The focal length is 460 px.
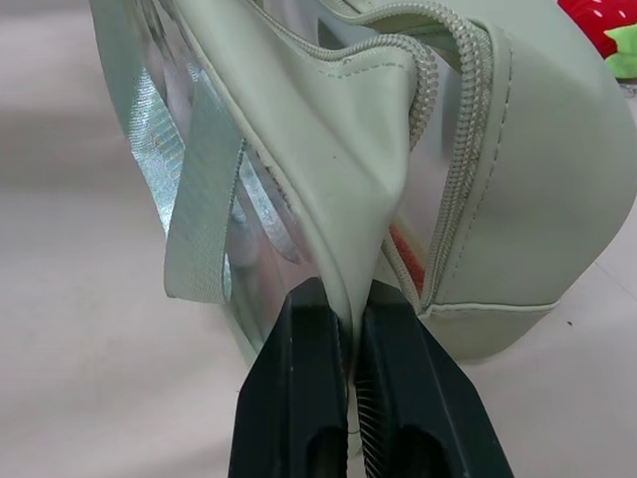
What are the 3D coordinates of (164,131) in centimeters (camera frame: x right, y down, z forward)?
(-6.2, -4.3, 17.9)

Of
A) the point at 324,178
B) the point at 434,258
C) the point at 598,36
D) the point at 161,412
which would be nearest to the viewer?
the point at 324,178

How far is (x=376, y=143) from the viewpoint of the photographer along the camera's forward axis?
0.292ft

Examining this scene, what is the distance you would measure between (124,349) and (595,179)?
180mm

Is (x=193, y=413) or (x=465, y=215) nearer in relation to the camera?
(x=465, y=215)

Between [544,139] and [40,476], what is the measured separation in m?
0.193

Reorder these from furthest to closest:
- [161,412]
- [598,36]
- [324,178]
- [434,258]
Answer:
[598,36] > [161,412] > [434,258] > [324,178]

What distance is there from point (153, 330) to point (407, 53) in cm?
16.2

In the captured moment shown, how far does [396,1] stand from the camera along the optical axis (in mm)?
96

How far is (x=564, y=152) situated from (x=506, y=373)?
0.133m

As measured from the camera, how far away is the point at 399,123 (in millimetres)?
88

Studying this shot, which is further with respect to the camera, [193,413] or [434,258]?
[193,413]

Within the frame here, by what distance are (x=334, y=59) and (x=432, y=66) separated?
0.020 meters

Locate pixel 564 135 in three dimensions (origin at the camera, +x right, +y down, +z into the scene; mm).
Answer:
(50, -21, 95)

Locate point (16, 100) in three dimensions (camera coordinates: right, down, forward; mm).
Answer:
(-197, -91, 286)

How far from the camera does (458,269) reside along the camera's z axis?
0.119 metres

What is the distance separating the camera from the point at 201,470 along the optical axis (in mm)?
167

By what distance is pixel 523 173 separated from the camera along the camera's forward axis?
0.325 feet

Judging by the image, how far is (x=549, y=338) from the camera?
21.6 centimetres

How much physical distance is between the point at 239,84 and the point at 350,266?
1.60 inches

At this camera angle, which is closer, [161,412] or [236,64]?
[236,64]

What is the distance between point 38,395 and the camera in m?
0.176

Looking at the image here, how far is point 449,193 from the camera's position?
96mm
